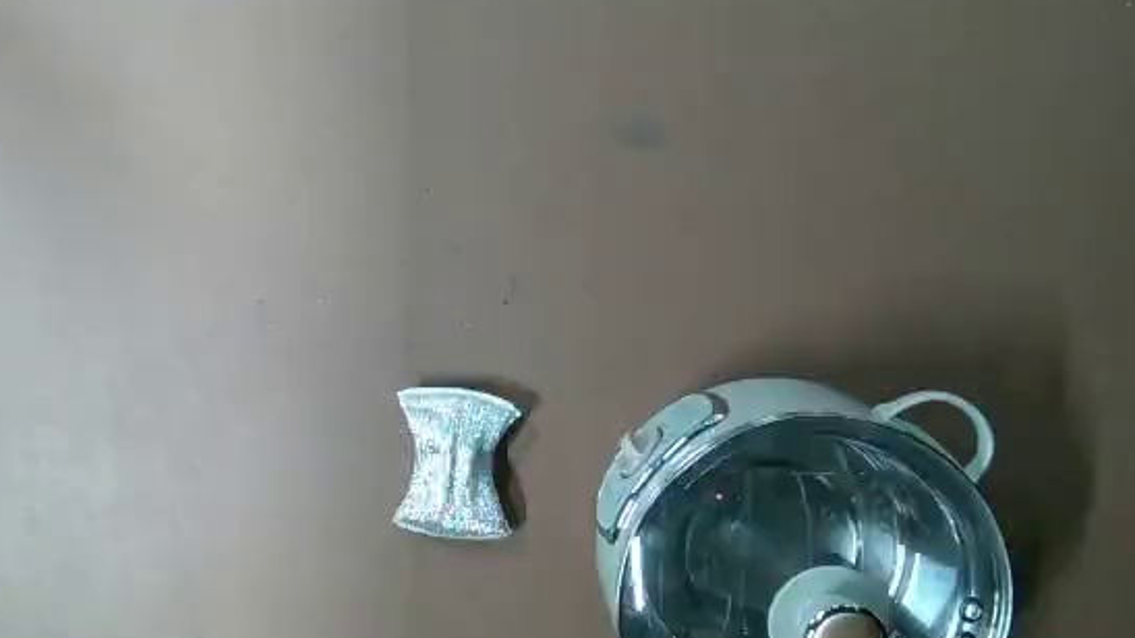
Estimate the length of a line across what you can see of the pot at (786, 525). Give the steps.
True size ≈ 24.2 cm
Edge pixels: (599, 579), (1009, 570)
Apparent size = √((1009 − 599)² + (579 − 570)²) = 410 px
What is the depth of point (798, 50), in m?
0.57
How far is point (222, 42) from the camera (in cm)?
59.4
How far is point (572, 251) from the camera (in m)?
0.60
